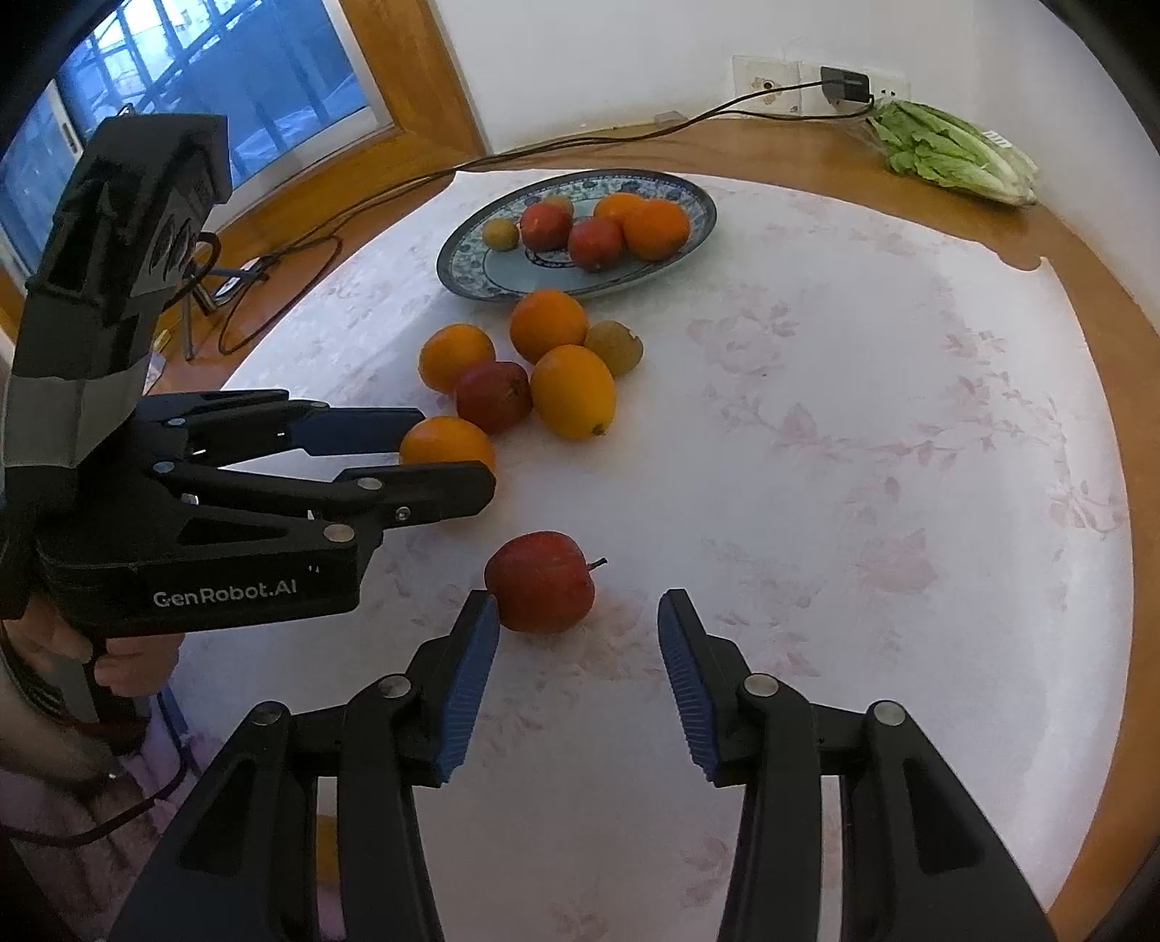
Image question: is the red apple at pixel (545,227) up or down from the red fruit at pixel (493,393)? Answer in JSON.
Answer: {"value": "up"}
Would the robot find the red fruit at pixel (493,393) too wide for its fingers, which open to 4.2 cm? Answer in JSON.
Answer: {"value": false}
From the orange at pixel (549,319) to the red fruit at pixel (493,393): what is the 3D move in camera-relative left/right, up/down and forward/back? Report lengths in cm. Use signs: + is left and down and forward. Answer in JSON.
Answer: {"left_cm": 2.1, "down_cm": 3.4, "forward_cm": -1.0}
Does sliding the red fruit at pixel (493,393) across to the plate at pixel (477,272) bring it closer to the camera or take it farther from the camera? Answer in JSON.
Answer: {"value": "farther"}
